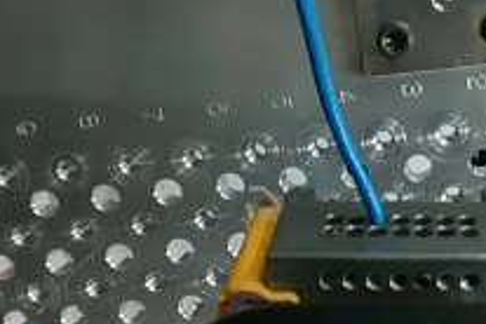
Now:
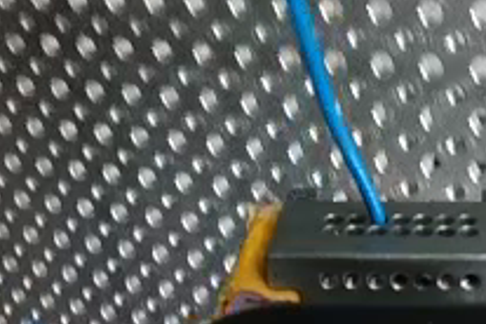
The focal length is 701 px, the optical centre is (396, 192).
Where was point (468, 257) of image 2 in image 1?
moved
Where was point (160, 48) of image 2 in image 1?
out of view
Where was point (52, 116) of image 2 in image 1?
out of view
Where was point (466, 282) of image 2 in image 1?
moved
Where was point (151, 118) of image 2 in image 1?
out of view
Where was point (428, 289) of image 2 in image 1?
moved
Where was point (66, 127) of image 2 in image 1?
out of view
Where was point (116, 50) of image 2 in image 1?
out of view
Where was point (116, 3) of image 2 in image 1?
out of view
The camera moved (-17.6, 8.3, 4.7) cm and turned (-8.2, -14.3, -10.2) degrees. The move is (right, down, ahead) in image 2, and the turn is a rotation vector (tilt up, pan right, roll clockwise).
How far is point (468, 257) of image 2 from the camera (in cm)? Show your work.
Same point in image 1: it moved, so can't triangulate
Depth: about 11.3 cm
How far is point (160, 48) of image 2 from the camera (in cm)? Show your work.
Same point in image 1: out of view, so can't triangulate
Depth: about 30.8 cm
